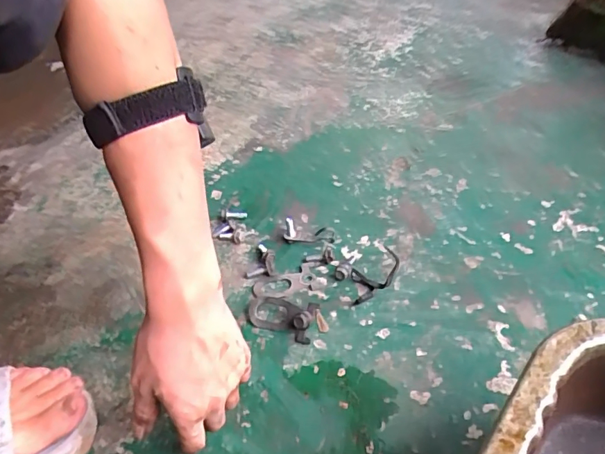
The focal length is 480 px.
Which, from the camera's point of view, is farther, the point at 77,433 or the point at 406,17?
the point at 406,17

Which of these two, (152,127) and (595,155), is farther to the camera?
(595,155)

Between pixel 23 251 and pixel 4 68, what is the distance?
460 millimetres

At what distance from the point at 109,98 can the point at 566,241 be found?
0.504m

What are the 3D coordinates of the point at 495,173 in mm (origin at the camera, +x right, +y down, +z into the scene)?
(264, -74, 654)

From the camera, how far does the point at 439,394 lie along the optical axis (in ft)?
1.392

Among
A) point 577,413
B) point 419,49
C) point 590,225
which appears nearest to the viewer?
point 577,413

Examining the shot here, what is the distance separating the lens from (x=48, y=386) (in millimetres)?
426

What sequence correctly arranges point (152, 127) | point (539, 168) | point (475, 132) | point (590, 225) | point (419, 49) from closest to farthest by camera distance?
point (152, 127) → point (590, 225) → point (539, 168) → point (475, 132) → point (419, 49)

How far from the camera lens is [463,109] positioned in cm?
80.9

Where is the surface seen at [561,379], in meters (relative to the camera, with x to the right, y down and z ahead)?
(0.170, 0.100, 0.313)

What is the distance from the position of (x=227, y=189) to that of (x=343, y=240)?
205 millimetres

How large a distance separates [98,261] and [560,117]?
0.706 metres

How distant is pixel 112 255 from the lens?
0.603 meters

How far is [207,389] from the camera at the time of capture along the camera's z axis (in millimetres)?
339

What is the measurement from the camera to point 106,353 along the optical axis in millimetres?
491

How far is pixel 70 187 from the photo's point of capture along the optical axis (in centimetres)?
73.2

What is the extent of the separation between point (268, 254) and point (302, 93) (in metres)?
0.441

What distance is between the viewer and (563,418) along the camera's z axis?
37.8 cm

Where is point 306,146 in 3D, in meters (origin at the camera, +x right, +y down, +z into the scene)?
(0.006, -0.126, 0.747)

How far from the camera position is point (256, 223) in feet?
2.066

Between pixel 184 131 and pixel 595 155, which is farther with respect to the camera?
pixel 595 155

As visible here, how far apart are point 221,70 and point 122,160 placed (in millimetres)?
818
